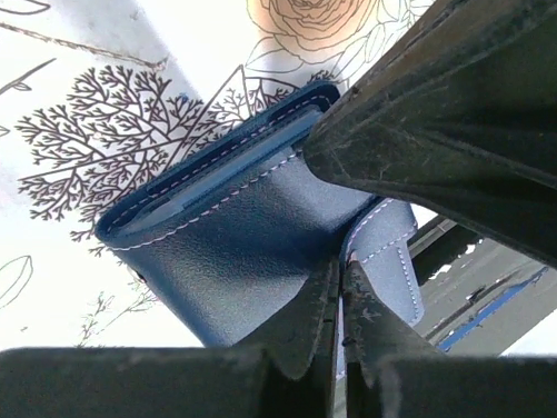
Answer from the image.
As the crow flies, the surface at (495,148) to the surface at (72,6) is 3.5 inches.
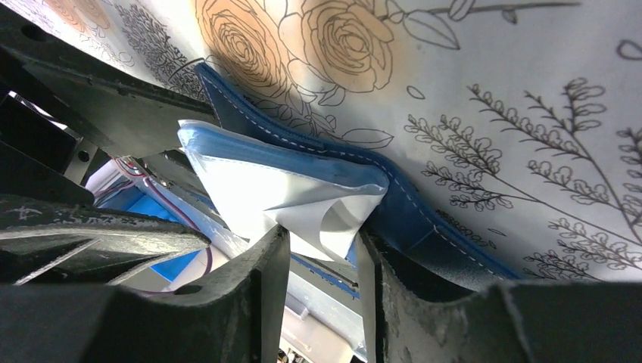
As the crow flies, the surface at (234,44) to the surface at (23,233) is 3.4 inches.
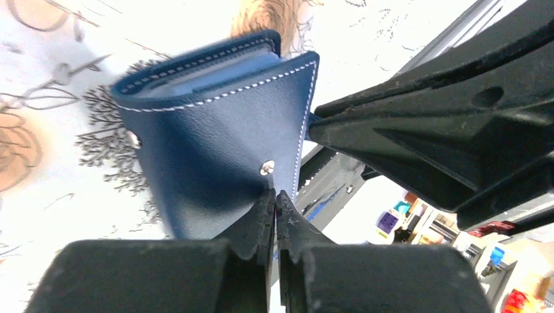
As the crow flies, the surface at (323,84) to the surface at (253,169) is 3.3 inches.
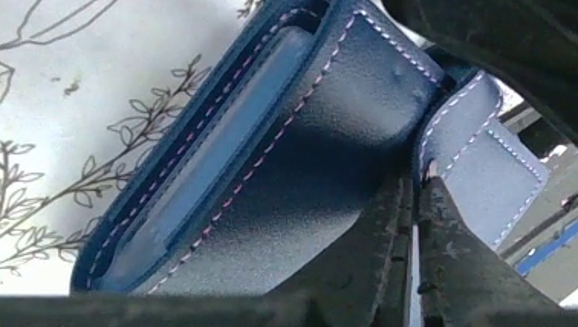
As the crow flies, the surface at (25,178) to the surface at (0,29) is 1.1 inches.
